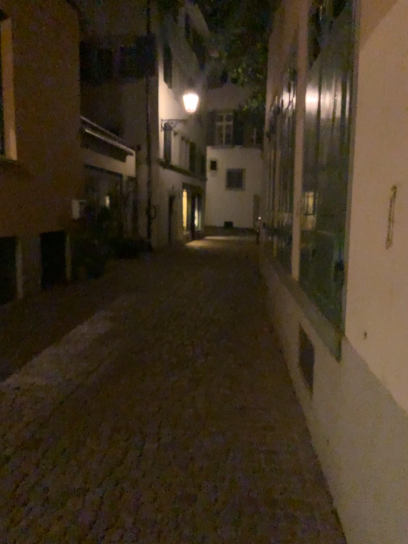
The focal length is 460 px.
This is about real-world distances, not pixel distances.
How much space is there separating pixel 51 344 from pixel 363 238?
387cm

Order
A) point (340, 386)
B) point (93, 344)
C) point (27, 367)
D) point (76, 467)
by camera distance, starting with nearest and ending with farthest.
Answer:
point (340, 386) < point (76, 467) < point (27, 367) < point (93, 344)

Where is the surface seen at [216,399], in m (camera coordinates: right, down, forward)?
(0.11, 1.03, 3.55)

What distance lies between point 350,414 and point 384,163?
3.53ft

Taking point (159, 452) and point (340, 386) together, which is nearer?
point (340, 386)

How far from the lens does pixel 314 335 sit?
9.69 feet

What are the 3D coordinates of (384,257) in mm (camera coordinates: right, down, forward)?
(631, -31, 1597)

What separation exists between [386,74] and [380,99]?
0.09 m

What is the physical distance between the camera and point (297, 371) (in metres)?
3.49

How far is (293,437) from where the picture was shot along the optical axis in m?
2.96

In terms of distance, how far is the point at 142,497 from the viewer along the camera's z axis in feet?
7.89

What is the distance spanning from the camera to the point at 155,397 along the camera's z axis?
3615mm

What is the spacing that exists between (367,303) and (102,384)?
2718mm

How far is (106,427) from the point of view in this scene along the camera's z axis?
316 centimetres

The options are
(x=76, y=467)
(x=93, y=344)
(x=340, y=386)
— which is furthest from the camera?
(x=93, y=344)

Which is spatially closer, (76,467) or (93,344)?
(76,467)

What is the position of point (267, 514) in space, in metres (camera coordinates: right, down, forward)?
(0.32, 1.22, 2.25)

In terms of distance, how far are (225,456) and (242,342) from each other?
2.29 m

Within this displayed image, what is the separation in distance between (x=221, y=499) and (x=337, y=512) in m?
0.58

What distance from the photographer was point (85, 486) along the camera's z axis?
2.51 m

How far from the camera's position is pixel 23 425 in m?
3.20

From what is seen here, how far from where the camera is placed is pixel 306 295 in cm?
319
